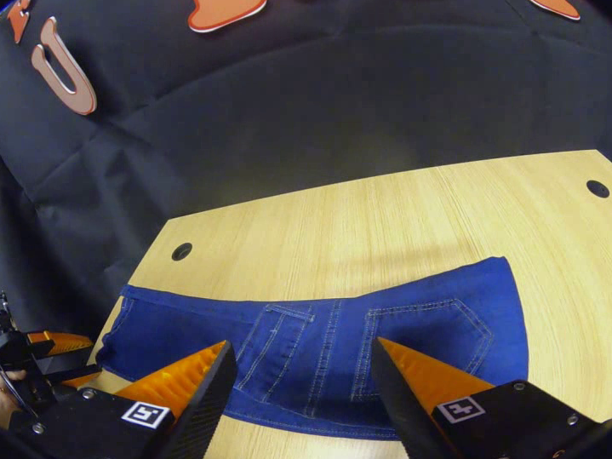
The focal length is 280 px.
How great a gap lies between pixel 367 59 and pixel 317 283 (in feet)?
1.224

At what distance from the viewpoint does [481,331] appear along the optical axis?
0.193 metres

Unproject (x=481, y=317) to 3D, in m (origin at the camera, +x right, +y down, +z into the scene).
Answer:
(0.164, 0.092, 0.204)

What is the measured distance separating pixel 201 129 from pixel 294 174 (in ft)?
0.681

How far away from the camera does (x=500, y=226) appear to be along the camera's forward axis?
330mm

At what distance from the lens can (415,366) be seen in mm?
107

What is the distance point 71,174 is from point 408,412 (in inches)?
33.06

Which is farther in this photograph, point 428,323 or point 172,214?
point 172,214

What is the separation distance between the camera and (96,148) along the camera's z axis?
1.634 feet

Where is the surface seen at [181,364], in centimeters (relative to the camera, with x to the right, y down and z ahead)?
(-6.1, 7.7, 11.1)

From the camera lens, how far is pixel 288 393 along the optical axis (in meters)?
0.217

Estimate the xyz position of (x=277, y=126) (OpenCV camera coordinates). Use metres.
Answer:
(-0.048, -0.201, 0.438)

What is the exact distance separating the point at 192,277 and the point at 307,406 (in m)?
0.349

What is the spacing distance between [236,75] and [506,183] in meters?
0.502

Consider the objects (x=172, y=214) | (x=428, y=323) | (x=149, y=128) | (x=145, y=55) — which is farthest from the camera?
(x=172, y=214)

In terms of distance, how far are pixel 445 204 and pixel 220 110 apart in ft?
1.374

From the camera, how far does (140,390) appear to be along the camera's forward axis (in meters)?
0.081

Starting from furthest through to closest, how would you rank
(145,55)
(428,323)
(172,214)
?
(172,214) > (145,55) > (428,323)

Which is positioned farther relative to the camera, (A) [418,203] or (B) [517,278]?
(A) [418,203]

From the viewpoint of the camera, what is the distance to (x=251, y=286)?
40.5 cm

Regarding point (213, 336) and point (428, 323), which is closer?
point (428, 323)

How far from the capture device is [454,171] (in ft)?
1.485

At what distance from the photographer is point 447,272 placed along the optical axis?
0.264 meters
